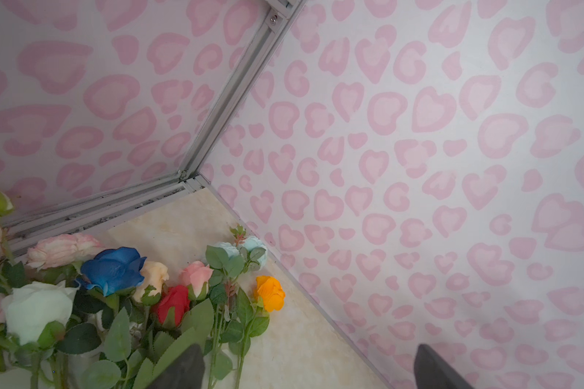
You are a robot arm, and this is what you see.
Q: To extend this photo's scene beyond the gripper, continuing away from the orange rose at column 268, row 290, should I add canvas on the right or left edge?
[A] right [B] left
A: A
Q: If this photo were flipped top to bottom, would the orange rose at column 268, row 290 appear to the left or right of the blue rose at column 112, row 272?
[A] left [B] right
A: B
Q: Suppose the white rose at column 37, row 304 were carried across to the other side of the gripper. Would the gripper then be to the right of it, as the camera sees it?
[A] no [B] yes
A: A
